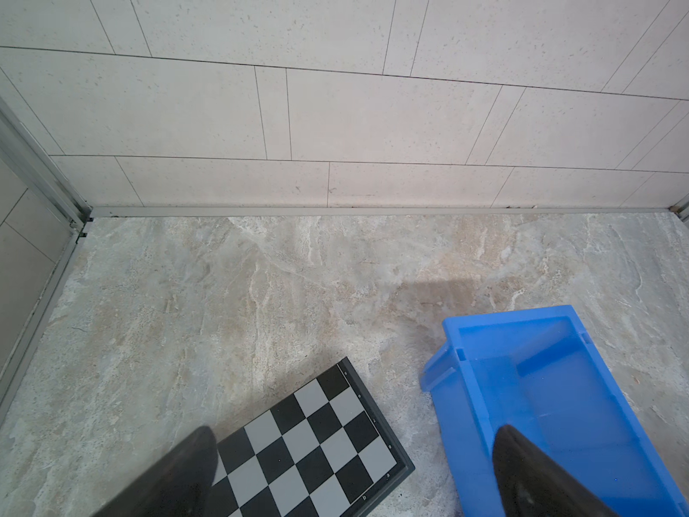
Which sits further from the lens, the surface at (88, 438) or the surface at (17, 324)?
The surface at (17, 324).
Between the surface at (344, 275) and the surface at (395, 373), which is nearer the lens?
The surface at (395, 373).
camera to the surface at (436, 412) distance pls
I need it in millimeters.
324 millimetres.
